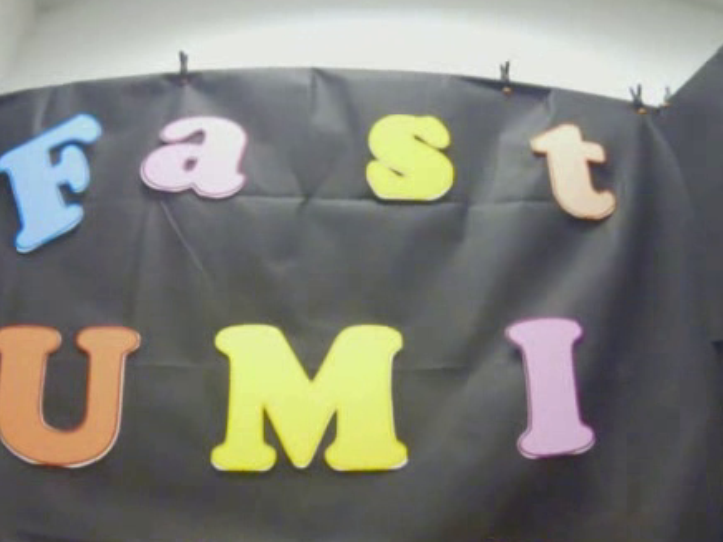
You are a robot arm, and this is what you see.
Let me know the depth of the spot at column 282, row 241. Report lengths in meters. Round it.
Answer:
1.05 meters
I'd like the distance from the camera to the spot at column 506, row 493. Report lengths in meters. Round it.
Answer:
0.84 meters
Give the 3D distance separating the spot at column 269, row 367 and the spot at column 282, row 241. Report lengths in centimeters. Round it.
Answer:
29 centimeters
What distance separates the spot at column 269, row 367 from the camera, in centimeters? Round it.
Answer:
94 centimeters
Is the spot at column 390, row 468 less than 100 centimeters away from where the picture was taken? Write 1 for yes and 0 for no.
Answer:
1
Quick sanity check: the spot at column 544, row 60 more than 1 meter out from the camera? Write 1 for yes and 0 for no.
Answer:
1
